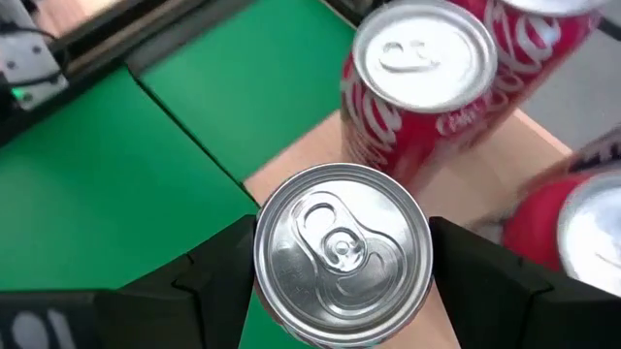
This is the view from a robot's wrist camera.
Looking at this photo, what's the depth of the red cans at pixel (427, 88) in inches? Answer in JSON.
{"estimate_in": 4.9}

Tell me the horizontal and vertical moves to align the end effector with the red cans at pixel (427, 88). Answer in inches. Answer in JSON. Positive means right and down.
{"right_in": 1.3, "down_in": -1.7}

